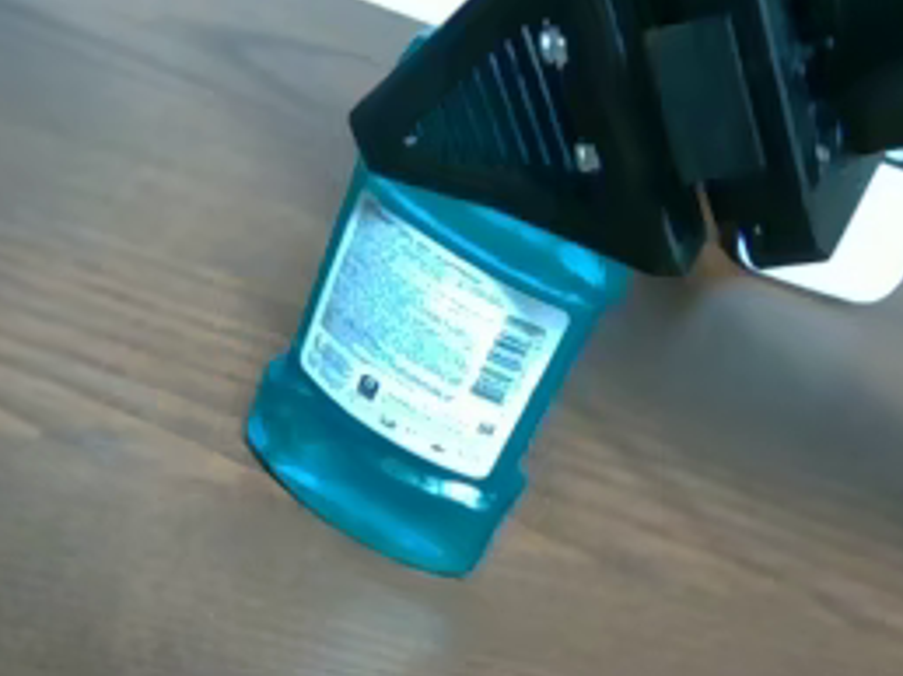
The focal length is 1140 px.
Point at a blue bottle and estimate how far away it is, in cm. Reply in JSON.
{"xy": [460, 299], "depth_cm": 27.0}
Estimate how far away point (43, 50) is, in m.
0.42
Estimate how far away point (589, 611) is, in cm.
32.9
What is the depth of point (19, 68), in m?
0.41
